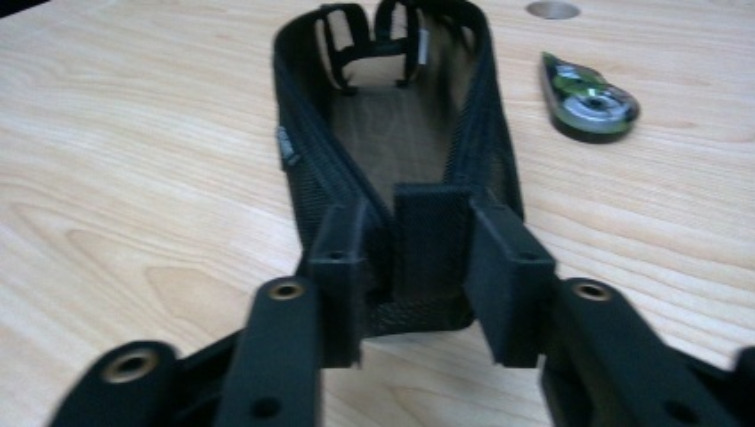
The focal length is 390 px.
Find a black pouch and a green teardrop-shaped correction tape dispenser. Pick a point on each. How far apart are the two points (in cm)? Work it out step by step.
Black pouch: at (394, 139), depth ≈ 24.0 cm
Green teardrop-shaped correction tape dispenser: at (593, 109), depth ≈ 23.2 cm
Offset in the image plane ≈ 12.1 cm
Depth offset = 24.0 - 23.2 = 0.8 cm
Distance = √(offset in the image plane² + depth offset²) = √(12.1² + 0.8²) = 12.1 cm
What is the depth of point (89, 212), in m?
0.212
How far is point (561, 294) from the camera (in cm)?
6.9
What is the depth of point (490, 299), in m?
0.081
